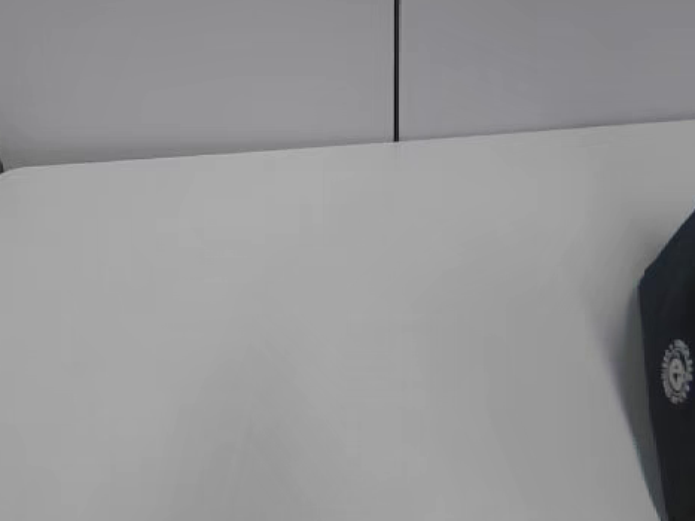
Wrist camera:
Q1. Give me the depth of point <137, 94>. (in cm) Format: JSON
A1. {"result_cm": 69.7}

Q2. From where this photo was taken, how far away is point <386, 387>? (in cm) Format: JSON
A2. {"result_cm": 47.7}

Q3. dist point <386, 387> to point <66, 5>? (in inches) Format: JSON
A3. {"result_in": 17.3}

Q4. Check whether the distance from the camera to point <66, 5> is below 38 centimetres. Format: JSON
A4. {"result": false}

